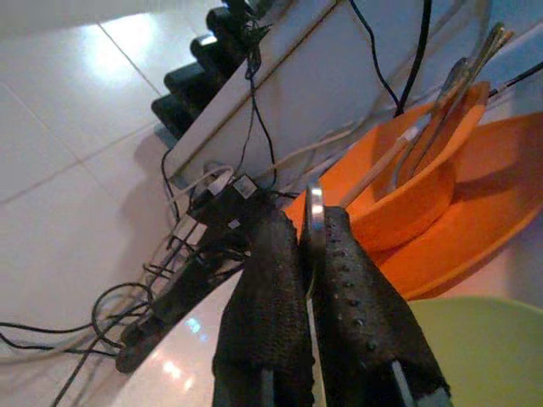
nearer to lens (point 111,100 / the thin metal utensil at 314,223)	The thin metal utensil at 314,223.
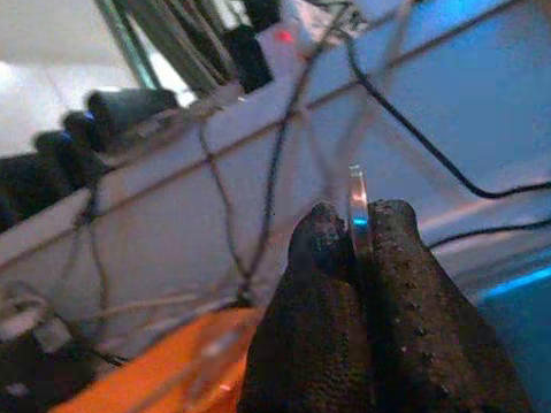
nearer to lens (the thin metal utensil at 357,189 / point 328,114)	The thin metal utensil at 357,189.
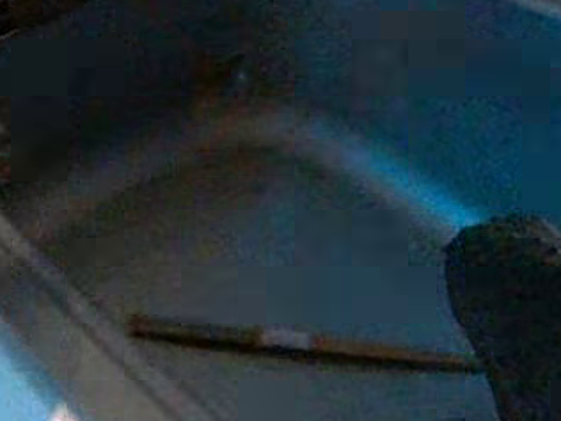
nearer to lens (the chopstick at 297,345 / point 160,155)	The chopstick at 297,345.
